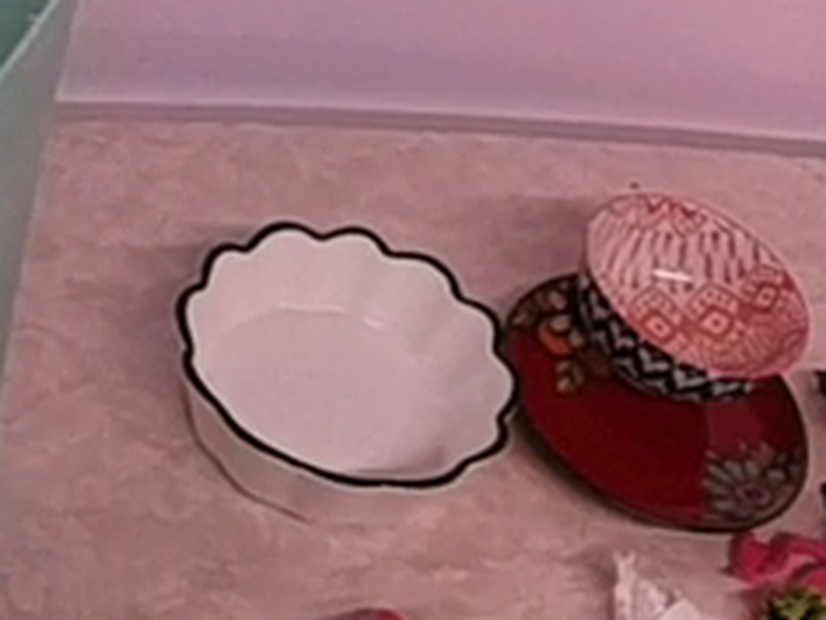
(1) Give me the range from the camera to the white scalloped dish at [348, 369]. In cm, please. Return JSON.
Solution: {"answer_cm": 53.0}
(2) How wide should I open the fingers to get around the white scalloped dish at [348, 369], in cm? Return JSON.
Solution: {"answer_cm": 13.3}
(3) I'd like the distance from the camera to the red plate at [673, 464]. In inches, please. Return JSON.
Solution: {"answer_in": 22.3}
